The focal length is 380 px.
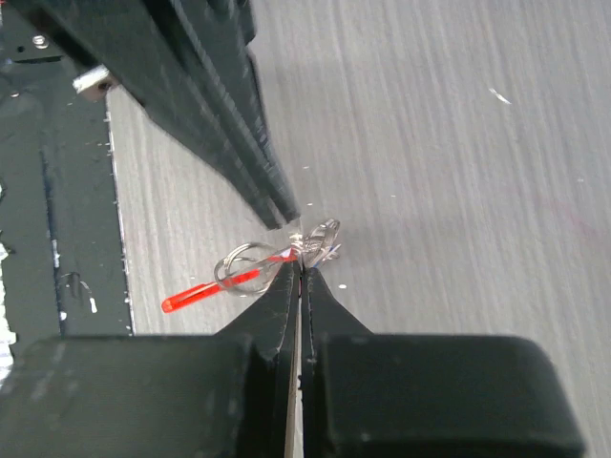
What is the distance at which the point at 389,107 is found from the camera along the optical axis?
0.354m

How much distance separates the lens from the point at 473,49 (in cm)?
36.3

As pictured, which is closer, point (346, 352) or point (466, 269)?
point (346, 352)

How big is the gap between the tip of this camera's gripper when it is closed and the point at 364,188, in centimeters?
21.2

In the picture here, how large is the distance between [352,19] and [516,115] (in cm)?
18.4

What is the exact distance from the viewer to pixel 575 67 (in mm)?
365

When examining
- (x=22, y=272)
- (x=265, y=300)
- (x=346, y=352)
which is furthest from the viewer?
(x=22, y=272)

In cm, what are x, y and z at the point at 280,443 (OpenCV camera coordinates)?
(-0.5, 4.3, 7.4)

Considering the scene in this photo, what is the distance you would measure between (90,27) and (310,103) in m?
0.270

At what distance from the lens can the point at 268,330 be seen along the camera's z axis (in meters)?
0.082

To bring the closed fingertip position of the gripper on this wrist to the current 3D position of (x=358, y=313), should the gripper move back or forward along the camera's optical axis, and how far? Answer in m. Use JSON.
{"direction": "forward", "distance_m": 0.186}

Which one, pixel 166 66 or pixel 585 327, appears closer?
pixel 166 66

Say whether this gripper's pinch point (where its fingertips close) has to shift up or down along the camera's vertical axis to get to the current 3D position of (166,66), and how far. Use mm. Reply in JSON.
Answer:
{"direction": "up", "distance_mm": 65}

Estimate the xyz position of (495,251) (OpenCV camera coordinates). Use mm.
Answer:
(176, 21, 346)

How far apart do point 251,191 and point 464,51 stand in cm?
32.7

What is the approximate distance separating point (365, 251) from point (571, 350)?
0.692 ft

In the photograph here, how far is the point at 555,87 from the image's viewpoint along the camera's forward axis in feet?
1.190

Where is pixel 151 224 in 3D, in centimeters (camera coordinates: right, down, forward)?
(-14.0, -0.3, 33.5)

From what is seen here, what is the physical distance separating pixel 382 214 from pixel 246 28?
0.720ft

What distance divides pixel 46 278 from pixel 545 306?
1.482 feet

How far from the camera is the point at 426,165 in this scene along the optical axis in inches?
13.79

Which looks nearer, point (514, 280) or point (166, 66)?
point (166, 66)

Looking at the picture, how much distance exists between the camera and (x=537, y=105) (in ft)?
1.182

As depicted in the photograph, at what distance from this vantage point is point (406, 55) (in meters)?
0.359

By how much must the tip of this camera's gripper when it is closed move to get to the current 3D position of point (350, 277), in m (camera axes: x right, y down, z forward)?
(0.042, 0.026, 0.189)

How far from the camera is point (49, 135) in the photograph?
1.104 feet

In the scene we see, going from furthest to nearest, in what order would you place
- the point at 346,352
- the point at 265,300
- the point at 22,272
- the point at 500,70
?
the point at 500,70, the point at 22,272, the point at 265,300, the point at 346,352
